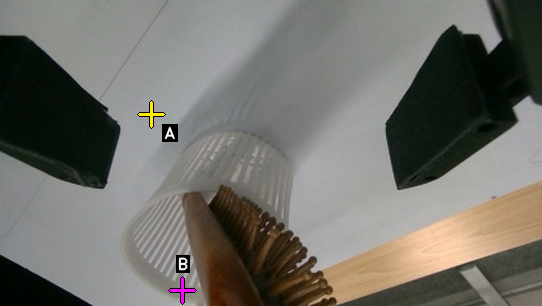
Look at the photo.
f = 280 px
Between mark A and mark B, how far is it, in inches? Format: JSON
{"answer_in": 6.3}

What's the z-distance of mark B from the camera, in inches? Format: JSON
{"answer_in": 9.5}

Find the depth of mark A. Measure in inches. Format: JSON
{"answer_in": 9.9}

